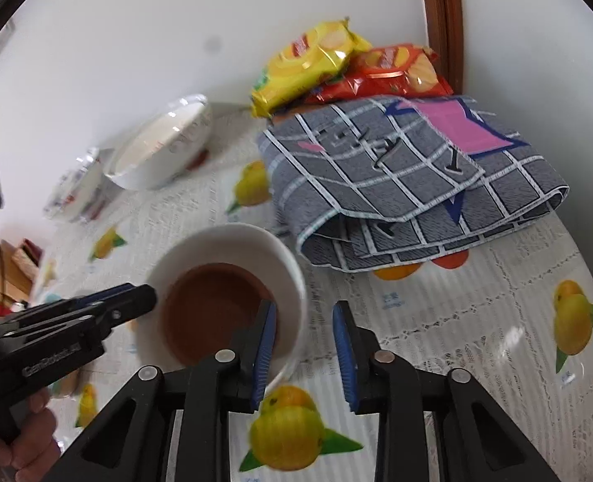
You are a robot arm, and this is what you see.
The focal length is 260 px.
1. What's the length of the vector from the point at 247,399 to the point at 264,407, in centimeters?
11.5 cm
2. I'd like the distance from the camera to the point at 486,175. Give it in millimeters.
171 mm
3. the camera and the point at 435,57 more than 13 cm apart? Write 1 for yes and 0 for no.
1
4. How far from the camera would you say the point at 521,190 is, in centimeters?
14.5 cm
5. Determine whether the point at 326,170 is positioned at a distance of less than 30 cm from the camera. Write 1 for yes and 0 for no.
1
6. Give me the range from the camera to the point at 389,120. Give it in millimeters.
218 mm
